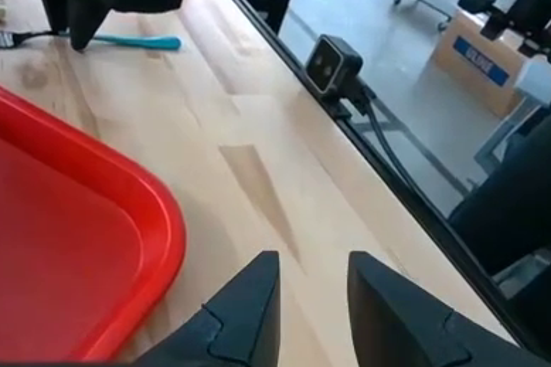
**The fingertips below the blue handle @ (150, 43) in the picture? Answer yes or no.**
Yes.

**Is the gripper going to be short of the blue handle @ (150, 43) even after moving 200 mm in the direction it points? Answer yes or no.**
Yes.

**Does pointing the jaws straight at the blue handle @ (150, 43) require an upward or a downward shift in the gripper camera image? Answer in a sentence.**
The gripper should go up.

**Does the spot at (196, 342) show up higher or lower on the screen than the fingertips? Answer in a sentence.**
The spot at (196, 342) is lower in the photo.

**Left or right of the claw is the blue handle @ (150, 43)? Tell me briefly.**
Left.

